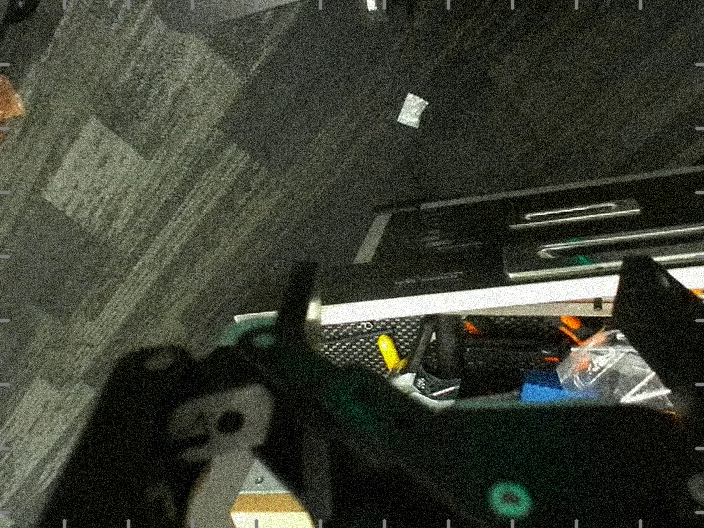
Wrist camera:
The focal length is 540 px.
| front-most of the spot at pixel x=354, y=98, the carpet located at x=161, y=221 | The spot at pixel x=354, y=98 |
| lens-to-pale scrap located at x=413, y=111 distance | 1.15m |
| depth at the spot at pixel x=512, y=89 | 1.08m |
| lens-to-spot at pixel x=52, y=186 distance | 1.48m |
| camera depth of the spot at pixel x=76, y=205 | 1.49m |
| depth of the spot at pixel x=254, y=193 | 1.35m |
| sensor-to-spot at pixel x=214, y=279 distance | 1.50m |
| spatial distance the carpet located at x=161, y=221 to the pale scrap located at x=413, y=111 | 0.73m |
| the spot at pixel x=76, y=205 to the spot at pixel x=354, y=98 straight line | 0.83m |
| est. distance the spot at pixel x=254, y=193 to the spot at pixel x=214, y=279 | 0.30m |
